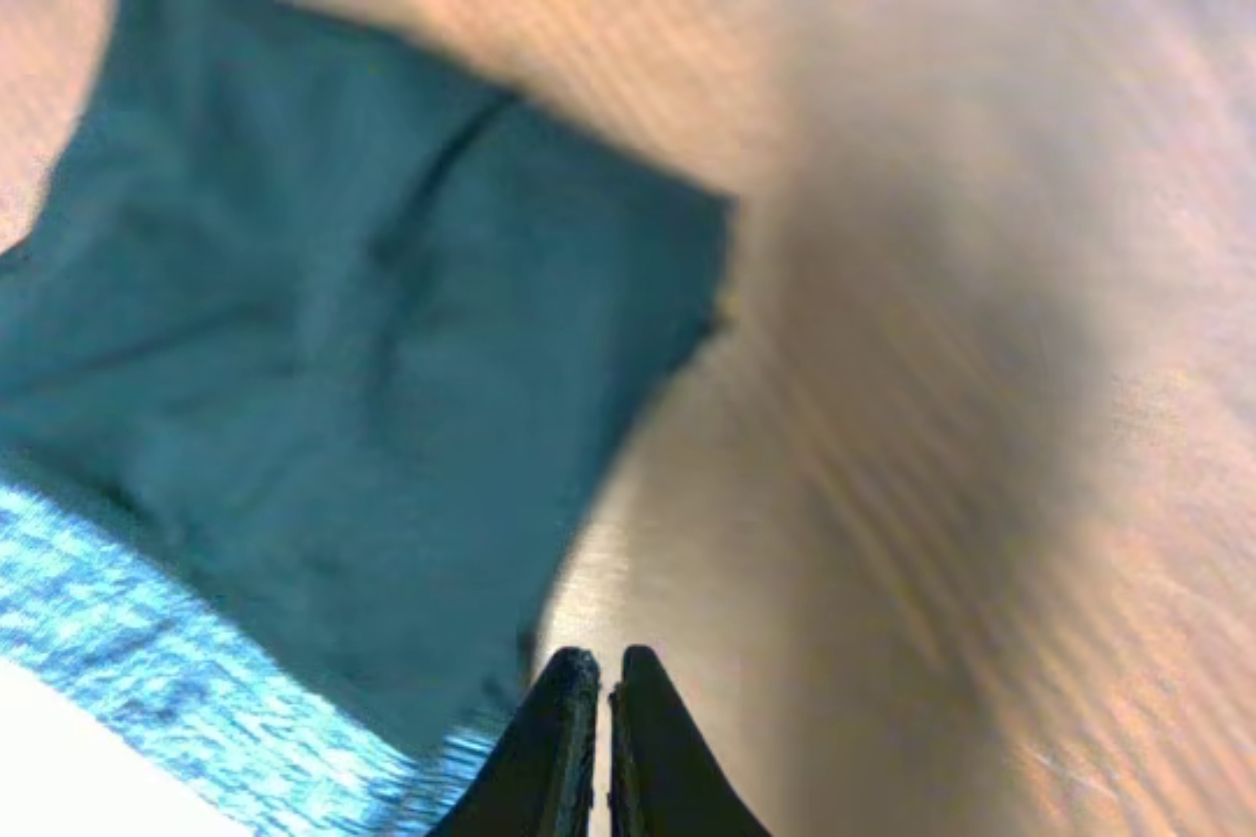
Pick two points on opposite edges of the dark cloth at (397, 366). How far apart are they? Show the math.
True size: about 19.7 cm
Edges: (69, 149), (592, 496)
Apparent size = sqrt((592 - 69)^2 + (496 - 149)^2) = 628 px
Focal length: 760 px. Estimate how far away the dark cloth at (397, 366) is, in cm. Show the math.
Distance from the camera = focal length * true size / apparent size = 760 * 19.7 / 628 = 23.8 cm
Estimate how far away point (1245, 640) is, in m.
0.251
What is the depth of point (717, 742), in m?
0.231
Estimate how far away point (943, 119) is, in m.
0.267
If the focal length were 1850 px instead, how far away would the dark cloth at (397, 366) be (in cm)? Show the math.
Distance from the camera = focal length * true size / apparent size = 1850 * 19.7 / 628 = 58.0 cm
